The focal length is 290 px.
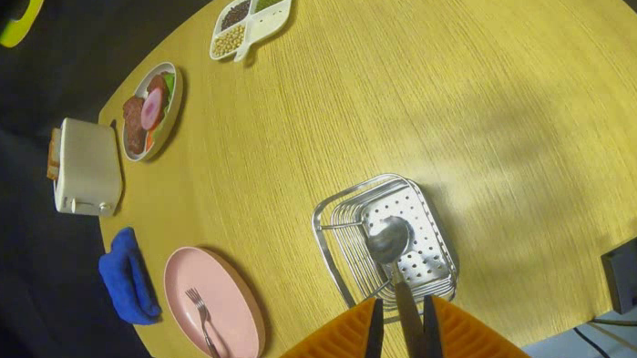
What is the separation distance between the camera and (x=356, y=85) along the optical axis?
31.6 cm

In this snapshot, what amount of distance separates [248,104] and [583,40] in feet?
1.44

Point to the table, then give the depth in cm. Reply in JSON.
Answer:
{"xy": [543, 74], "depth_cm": 21.4}

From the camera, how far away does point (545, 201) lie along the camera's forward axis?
0.20 m

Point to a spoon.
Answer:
(390, 242)

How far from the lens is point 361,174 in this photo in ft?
0.96

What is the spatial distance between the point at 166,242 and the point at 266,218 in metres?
0.25

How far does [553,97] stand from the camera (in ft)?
0.68

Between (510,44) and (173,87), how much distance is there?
525mm

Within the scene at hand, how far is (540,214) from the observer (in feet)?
0.66

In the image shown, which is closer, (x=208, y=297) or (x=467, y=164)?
(x=467, y=164)

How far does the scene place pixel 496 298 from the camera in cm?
20.8

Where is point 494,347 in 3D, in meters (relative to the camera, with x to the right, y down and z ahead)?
(0.059, 0.073, 0.076)

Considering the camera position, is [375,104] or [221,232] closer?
[375,104]

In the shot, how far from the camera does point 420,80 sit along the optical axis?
0.28 m

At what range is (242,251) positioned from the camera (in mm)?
357

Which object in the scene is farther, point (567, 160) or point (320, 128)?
point (320, 128)

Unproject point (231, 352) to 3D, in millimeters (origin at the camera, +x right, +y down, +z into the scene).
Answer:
(-156, 290, 353)

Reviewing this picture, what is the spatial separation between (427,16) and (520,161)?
229 mm
